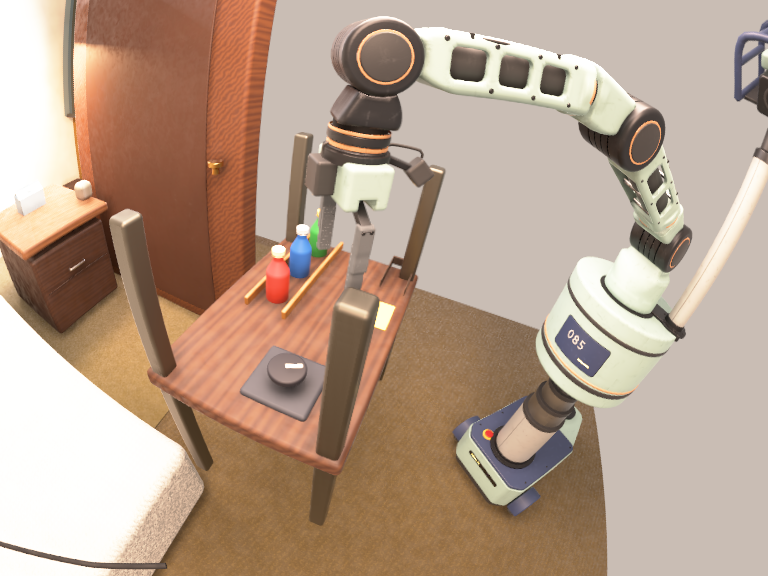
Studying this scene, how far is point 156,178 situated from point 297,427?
134.4 cm

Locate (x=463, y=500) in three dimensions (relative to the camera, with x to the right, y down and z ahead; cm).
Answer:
(31.8, 84.9, 122.8)

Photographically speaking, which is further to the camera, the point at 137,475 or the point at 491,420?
the point at 491,420

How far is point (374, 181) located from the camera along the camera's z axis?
32.1cm

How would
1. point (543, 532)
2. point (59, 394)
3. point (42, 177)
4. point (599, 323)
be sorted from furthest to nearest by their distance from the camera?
point (42, 177) → point (543, 532) → point (59, 394) → point (599, 323)

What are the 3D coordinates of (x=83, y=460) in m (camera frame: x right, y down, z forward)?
(-0.887, 0.509, 0.699)

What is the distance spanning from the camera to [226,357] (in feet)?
2.032

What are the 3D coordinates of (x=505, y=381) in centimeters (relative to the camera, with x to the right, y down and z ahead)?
(65.6, 50.5, 180.5)

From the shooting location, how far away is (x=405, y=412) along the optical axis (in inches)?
60.65

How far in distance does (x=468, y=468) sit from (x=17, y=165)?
3455mm

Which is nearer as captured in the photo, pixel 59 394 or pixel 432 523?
pixel 59 394

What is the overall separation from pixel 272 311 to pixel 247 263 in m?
0.817

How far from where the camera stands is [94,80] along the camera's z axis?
1090 mm

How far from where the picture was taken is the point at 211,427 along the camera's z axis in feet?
4.139

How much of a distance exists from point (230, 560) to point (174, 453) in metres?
0.440

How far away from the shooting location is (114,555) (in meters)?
0.545

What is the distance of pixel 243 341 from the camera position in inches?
26.01

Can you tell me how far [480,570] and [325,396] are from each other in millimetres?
1153

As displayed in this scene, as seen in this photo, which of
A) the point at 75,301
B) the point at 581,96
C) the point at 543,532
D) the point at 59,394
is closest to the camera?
the point at 581,96

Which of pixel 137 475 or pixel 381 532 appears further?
pixel 381 532

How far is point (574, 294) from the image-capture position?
78.5 centimetres

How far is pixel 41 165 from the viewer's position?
1.741 metres

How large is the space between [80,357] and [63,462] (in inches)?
33.23
